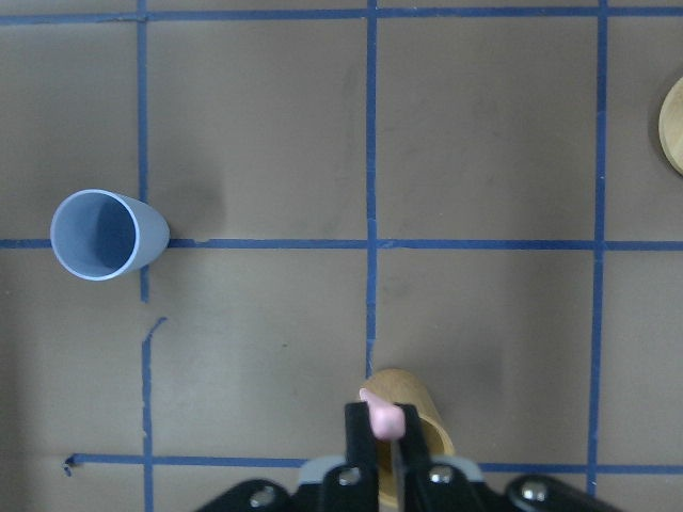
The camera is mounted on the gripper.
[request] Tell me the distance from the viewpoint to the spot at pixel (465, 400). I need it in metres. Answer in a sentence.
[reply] The spot at pixel (465, 400) appears at a camera distance of 0.531 metres.
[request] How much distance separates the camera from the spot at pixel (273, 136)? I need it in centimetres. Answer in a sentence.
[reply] In camera coordinates, the spot at pixel (273, 136) has a depth of 52.3 centimetres.
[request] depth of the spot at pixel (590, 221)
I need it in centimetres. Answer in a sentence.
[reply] The distance from the camera to the spot at pixel (590, 221) is 51.5 centimetres.
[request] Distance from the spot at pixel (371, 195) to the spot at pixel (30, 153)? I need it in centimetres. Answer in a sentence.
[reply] In the real scene, the spot at pixel (30, 153) and the spot at pixel (371, 195) are separated by 37.4 centimetres, point to point.
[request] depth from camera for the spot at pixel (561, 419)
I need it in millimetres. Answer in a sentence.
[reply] The spot at pixel (561, 419) appears at a camera distance of 528 millimetres.
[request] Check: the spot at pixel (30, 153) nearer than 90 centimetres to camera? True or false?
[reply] true
